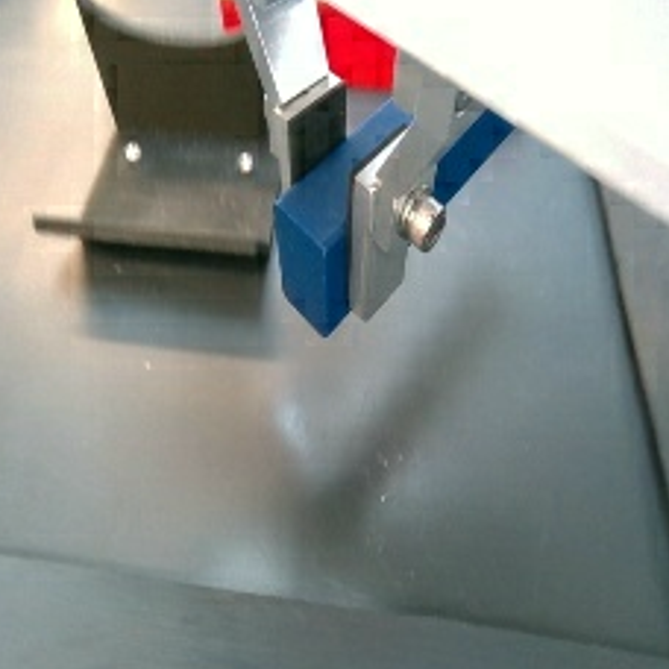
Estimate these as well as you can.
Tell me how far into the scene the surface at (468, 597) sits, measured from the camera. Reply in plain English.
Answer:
The surface at (468, 597) is at a depth of 20.0 cm.
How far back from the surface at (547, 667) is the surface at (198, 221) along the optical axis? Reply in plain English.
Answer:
The surface at (198, 221) is farther from the camera than the surface at (547, 667) by 10.5 cm.
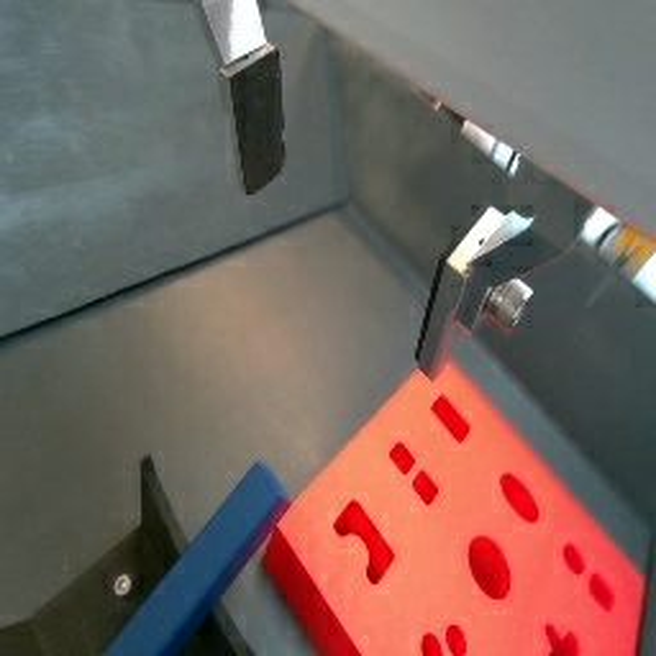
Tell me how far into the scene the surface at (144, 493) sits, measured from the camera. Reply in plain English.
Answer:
The surface at (144, 493) is at a depth of 24.6 cm.
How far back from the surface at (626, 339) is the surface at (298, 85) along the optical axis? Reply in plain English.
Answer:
The surface at (298, 85) is farther from the camera than the surface at (626, 339) by 10.5 cm.
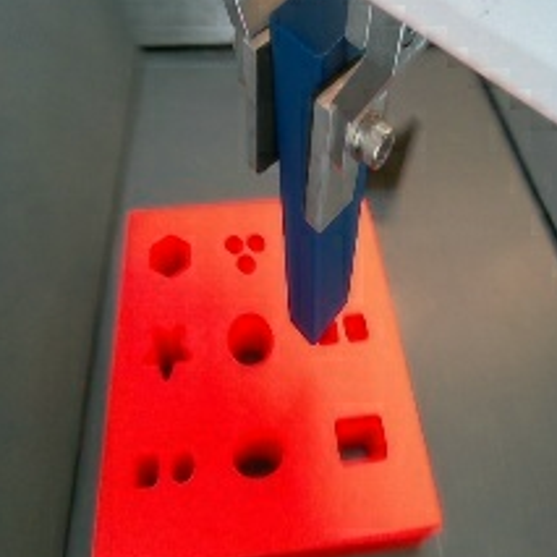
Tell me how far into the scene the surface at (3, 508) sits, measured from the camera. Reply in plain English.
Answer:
The surface at (3, 508) is at a depth of 27.5 cm.
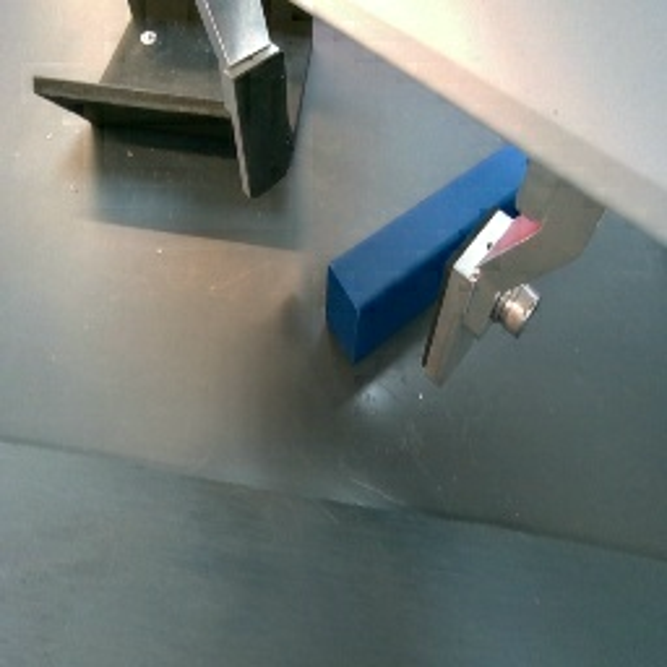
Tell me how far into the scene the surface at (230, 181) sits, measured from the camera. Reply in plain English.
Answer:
The surface at (230, 181) is at a depth of 21.9 cm.
